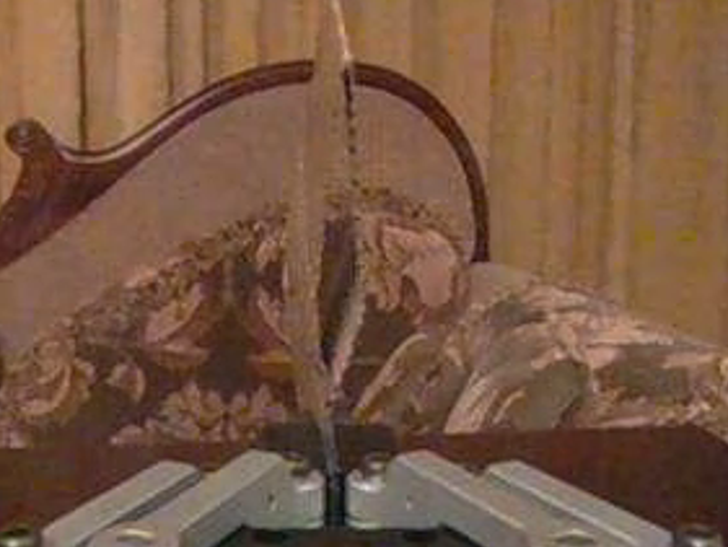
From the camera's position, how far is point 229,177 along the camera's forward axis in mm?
1664

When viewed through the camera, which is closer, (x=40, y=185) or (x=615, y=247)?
(x=40, y=185)

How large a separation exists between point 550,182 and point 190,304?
48.71 inches

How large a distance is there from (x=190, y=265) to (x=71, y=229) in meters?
0.310

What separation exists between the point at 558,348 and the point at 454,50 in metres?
1.393

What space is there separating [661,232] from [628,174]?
0.573 ft

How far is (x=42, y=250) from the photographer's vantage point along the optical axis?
66.29 inches

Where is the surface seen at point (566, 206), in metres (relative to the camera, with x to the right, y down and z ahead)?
(0.481, -0.166, 2.489)

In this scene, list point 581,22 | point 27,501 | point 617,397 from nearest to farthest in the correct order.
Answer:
point 27,501 → point 617,397 → point 581,22

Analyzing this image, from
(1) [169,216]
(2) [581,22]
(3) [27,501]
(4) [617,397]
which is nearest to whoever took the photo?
(3) [27,501]

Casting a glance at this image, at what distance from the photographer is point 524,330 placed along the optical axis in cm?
119.0

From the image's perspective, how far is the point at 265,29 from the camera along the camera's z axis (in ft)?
7.290

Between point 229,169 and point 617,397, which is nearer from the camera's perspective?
point 617,397

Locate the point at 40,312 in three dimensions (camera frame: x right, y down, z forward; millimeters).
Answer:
(-526, 63, 1613)

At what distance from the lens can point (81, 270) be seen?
165.6 cm

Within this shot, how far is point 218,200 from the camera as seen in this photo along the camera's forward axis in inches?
64.66

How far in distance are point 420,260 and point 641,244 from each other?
1.133 meters

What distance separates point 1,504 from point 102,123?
5.878 ft

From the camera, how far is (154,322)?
147.1cm

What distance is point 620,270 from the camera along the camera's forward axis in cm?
249.5

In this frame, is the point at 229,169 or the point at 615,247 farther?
the point at 615,247

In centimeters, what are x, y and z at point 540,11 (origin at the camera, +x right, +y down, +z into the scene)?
(40.7, -61.3, 237.4)

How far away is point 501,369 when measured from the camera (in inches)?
44.16
